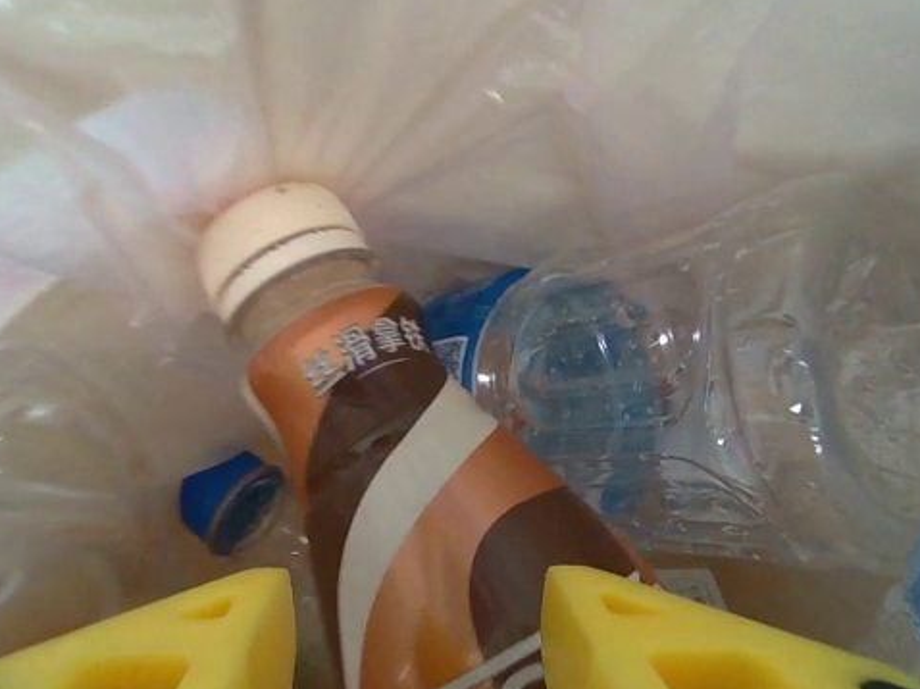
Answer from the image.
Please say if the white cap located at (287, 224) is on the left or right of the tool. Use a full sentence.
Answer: Relative to the gripper, the white cap located at (287, 224) is on the left.
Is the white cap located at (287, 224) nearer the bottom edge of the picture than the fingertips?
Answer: No.
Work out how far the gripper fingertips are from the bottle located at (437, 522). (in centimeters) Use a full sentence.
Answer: The separation between the fingertips and the bottle located at (437, 522) measures 1.8cm.
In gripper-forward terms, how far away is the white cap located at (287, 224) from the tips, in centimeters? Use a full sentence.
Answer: Depth-wise, along the approach, the white cap located at (287, 224) lies in front of the fingers by 5.6cm.
